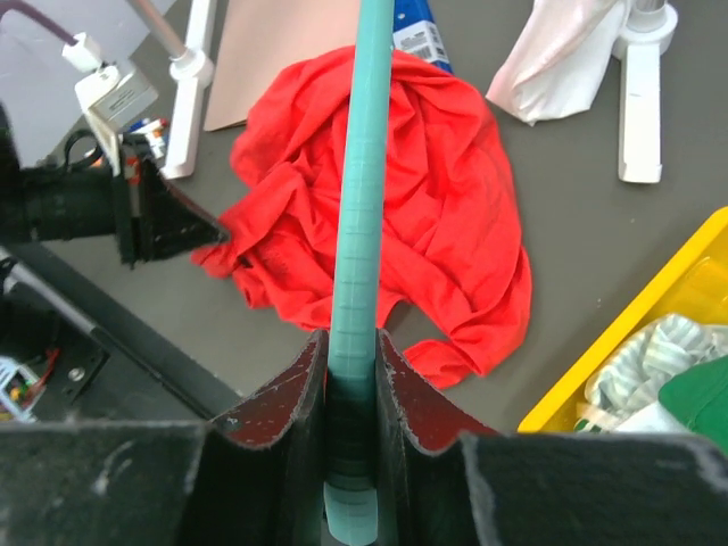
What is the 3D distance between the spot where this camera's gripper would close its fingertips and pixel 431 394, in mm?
61

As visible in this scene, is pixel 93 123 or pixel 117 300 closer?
pixel 93 123

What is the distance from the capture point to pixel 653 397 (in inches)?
11.37

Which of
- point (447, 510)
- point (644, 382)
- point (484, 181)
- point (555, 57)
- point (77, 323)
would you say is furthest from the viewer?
point (77, 323)

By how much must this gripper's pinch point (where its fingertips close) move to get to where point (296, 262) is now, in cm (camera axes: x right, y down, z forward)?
(-6.5, -3.5, 30.4)

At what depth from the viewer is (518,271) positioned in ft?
1.317

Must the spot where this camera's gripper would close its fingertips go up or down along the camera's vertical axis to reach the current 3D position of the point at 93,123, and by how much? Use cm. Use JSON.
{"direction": "up", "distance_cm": 12.6}

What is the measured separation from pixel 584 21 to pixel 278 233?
1.023ft

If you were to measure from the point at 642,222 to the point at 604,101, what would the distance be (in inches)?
5.51

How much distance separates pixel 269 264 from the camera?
1.508ft

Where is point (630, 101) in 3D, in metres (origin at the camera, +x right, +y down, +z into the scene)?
(0.255, -0.167, 0.421)

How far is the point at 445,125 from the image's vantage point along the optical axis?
0.446 meters

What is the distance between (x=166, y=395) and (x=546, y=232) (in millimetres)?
416

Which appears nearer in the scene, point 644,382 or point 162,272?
point 644,382

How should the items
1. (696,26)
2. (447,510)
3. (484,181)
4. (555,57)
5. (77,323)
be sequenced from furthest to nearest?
(77,323) → (696,26) → (484,181) → (555,57) → (447,510)

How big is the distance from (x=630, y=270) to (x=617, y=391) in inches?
5.06

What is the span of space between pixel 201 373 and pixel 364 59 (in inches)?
16.56

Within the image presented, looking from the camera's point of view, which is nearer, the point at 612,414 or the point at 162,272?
the point at 612,414

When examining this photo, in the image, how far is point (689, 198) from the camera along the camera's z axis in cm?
39.6

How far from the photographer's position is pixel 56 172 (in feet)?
1.077

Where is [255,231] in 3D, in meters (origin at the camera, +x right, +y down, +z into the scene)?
(-0.105, -0.044, 0.433)

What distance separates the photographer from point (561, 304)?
0.394 m

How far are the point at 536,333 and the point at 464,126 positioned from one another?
0.689 ft

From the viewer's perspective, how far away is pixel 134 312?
0.517 metres

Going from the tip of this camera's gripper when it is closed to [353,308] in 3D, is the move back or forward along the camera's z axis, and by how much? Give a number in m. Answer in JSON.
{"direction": "back", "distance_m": 0.040}

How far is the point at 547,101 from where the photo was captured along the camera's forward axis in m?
0.432

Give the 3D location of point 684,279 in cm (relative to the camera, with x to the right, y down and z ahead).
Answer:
(25.7, 0.2, 35.3)
